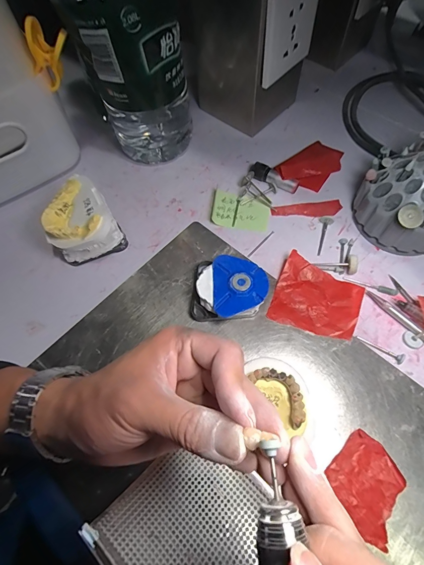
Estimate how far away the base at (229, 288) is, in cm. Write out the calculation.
Endpoints: (193, 288), (269, 288)
Physical size ≈ 7.5 cm
Size in pixels = 269 − 193 = 76 px
Focal length ≈ 310 px
Distance = focal length × physical size / size in pixels = 310 × 7.5 / 76 = 30.6 cm
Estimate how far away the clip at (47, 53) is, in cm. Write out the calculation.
Endpoints: (62, 28), (55, 92)
Physical size ≈ 6.2 cm
Size in pixels = √((62 − 55)² + (92 − 28)²) = 64 px
Distance = focal length × physical size / size in pixels = 310 × 6.2 / 64 = 30.0 cm
